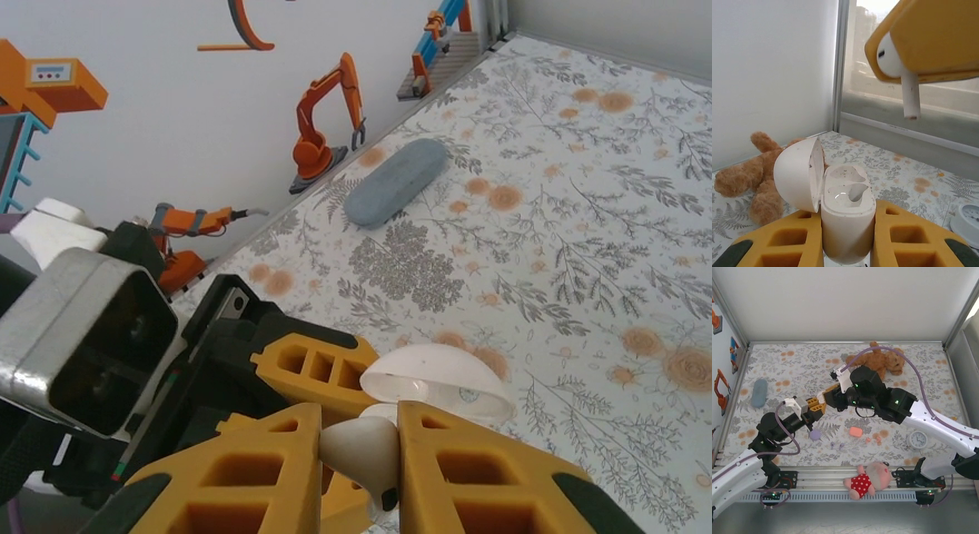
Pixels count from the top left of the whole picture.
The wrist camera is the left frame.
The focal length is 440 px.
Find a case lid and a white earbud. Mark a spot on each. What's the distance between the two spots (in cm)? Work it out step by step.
Case lid: pixel (439, 378), depth ≈ 13.1 cm
White earbud: pixel (373, 449), depth ≈ 8.6 cm
Difference across the image ≈ 2.1 cm
Depth difference = 13.1 - 8.6 = 4.5 cm
Total distance = √(difference across the image² + depth difference²) = √(2.1² + 4.5²) = 5.0 cm
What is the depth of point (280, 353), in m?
0.162
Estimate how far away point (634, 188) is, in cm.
48.5
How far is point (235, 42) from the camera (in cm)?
55.9
